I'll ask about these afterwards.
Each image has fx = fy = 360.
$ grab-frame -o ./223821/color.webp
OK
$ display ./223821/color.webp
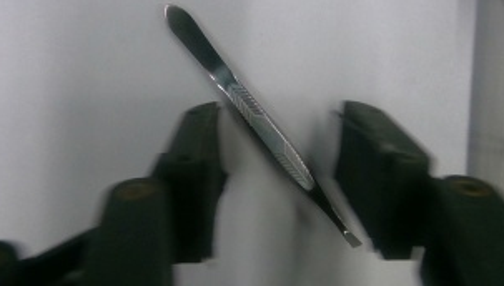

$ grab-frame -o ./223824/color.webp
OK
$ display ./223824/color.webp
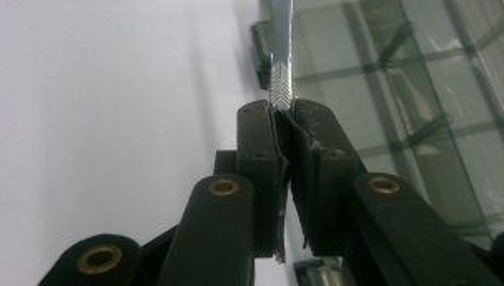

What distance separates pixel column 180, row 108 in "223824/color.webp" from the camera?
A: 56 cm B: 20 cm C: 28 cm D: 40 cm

B

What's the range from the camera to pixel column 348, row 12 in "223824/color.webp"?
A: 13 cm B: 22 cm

B

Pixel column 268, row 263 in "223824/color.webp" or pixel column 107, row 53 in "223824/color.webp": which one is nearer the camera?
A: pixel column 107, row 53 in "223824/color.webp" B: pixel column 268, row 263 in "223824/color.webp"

B

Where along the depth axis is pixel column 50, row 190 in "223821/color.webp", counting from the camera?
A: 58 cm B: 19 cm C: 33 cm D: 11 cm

D

